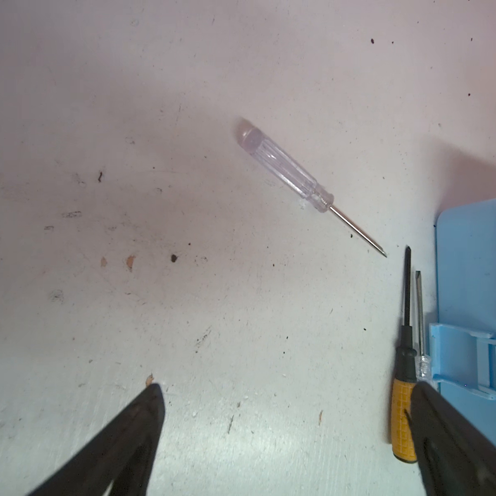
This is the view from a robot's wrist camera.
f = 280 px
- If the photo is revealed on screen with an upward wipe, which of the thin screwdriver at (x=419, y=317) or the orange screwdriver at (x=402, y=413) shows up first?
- The orange screwdriver.
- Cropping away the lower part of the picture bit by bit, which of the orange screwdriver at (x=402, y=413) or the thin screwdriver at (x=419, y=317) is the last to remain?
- The thin screwdriver.
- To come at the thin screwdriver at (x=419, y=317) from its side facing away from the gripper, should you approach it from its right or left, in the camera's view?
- Right.
